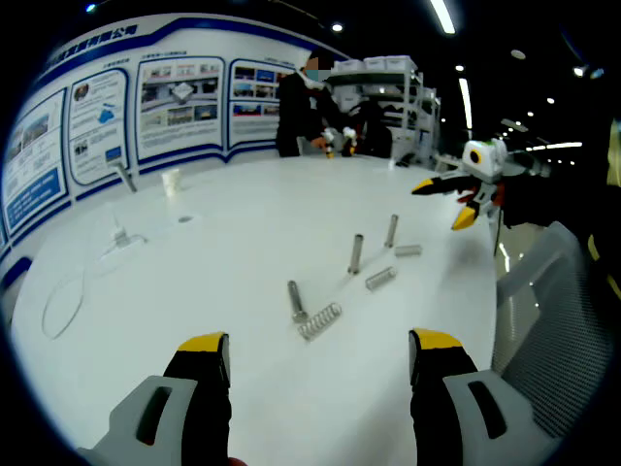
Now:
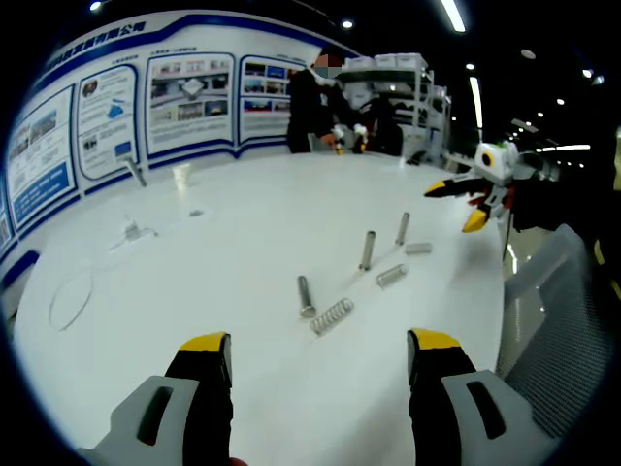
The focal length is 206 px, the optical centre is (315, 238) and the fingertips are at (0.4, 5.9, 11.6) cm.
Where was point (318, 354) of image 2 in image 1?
[312, 358]
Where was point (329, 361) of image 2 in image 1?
[320, 366]
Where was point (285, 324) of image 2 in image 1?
[278, 328]
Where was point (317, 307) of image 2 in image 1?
[308, 312]
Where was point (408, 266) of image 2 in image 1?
[398, 268]
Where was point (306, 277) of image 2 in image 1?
[296, 282]
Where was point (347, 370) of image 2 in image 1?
[339, 374]
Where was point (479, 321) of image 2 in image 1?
[473, 320]
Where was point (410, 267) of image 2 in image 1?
[400, 269]
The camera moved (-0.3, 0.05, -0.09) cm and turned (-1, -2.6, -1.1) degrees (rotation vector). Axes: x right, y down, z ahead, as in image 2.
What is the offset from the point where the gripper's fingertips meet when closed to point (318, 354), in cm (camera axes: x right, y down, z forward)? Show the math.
In image 1: (312, 358)
Lens distortion: too large to triangulate
Depth: about 17.2 cm
Right of the camera: about 0.3 cm
Down from the camera: about 11.0 cm
From the fingertips = (right, down, depth) - fingertips = (0.3, 11.0, 17.2) - (0.4, 5.9, 11.6) = (-0.1, 5.1, 5.6) cm
Would closing now pinch that exact spot? no
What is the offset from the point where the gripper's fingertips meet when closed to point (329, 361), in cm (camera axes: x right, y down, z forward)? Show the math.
In image 1: (320, 366)
Lens distortion: too large to triangulate
Depth: about 16.6 cm
Right of the camera: about 1.3 cm
Down from the camera: about 11.4 cm
From the fingertips = (right, down, depth) - fingertips = (1.3, 11.4, 16.6) - (0.4, 5.9, 11.6) = (0.9, 5.5, 5.0) cm
Would closing now pinch that exact spot? no
